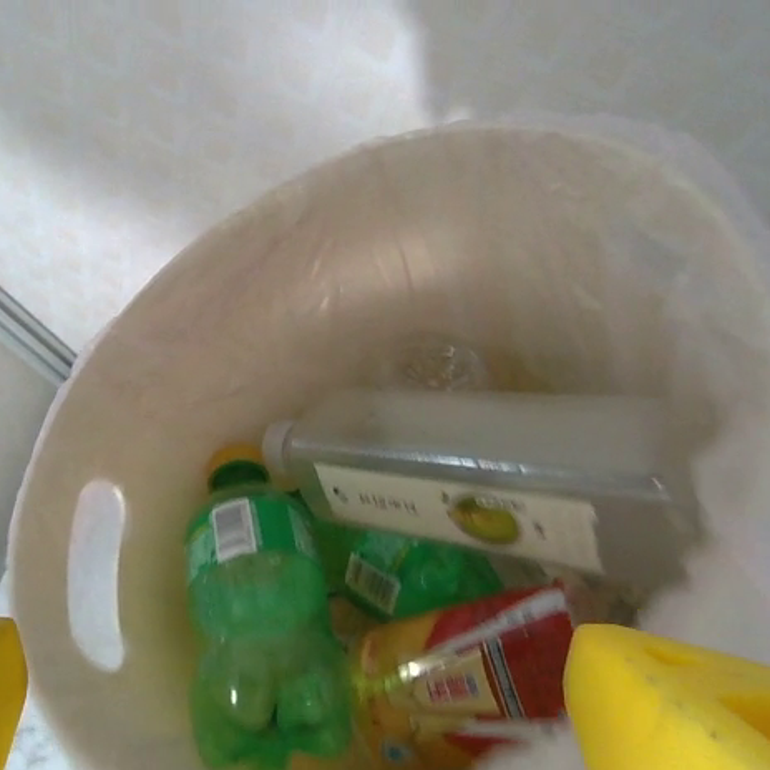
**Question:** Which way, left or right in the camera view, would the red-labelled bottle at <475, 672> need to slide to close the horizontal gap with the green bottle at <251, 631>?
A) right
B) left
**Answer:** B) left

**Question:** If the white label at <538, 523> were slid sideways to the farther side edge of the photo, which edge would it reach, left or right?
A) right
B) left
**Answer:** B) left

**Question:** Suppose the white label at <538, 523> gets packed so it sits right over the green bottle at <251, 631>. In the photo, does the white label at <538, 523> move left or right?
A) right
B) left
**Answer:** B) left

